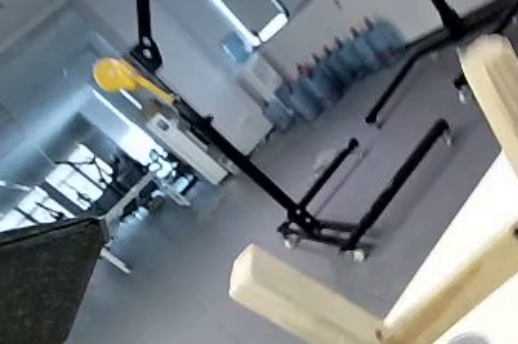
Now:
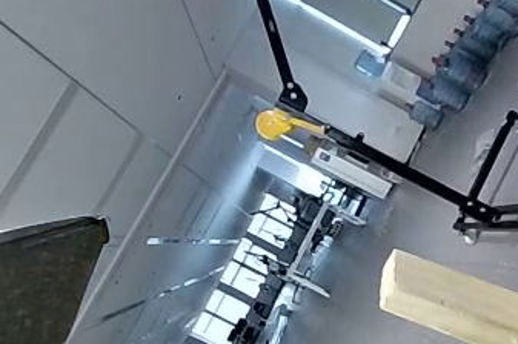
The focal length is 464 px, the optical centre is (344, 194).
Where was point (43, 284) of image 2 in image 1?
on the gripper
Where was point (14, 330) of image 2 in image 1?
on the gripper
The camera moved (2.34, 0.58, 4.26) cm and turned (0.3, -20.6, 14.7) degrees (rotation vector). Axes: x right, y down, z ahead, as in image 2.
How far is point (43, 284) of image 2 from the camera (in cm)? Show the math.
Match in image 1: it moves with the camera, so can't triangulate
Depth by eye ≈ 7.7 cm
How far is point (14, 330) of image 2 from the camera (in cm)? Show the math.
Match in image 1: it moves with the camera, so can't triangulate
Depth by eye ≈ 7.0 cm
